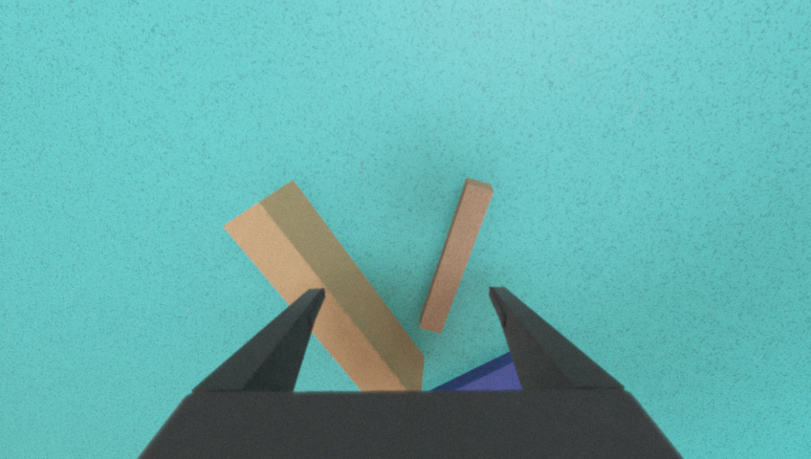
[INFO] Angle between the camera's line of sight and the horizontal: 66 degrees
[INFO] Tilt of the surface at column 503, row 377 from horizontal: 0 degrees
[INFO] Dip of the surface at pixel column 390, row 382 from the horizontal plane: 1 degree
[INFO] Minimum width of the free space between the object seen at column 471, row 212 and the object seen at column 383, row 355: 17 mm
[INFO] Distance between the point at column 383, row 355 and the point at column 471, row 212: 99 mm
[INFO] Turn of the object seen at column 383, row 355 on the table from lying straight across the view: 57 degrees
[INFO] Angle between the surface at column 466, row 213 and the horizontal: 0 degrees
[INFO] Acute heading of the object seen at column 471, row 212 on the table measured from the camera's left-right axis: 76 degrees
